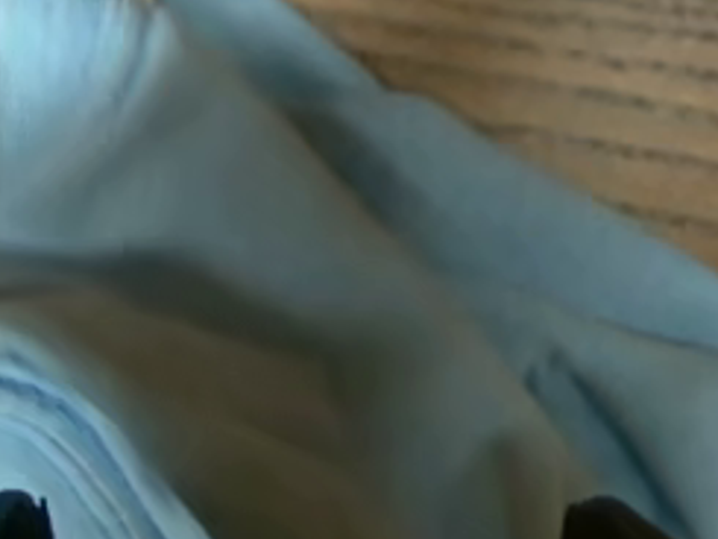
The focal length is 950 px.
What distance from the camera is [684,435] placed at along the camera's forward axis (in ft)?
0.54

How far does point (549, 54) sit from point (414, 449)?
83 mm

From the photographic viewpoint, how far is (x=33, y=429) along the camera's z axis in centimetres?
9.8

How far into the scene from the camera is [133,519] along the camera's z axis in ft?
0.32

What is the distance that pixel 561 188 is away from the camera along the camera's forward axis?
0.18 metres

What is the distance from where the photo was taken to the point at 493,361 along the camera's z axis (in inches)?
5.36

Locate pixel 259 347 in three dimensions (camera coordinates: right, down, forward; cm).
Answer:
(-1.3, 1.0, 12.2)

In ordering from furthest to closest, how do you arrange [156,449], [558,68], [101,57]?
[558,68] > [101,57] > [156,449]

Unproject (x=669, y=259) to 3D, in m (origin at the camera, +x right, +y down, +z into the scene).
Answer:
(0.056, -0.002, 0.176)

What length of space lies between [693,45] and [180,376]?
11.5 centimetres

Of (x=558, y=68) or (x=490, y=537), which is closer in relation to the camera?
(x=490, y=537)

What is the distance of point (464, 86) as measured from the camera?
0.18m

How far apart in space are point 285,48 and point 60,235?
75 millimetres

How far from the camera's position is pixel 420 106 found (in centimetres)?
17.6

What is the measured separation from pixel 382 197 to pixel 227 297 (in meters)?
0.06

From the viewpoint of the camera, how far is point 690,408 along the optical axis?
16.6cm

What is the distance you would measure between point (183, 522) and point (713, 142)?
0.403 feet

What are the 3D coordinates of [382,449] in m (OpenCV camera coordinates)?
(0.003, 0.023, 0.126)

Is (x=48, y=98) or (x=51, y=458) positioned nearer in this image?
(x=51, y=458)

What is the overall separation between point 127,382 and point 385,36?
0.10m

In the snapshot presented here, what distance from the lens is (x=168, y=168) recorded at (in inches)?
4.85

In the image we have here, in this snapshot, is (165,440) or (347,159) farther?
(347,159)

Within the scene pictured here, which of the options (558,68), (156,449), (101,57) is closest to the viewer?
(156,449)
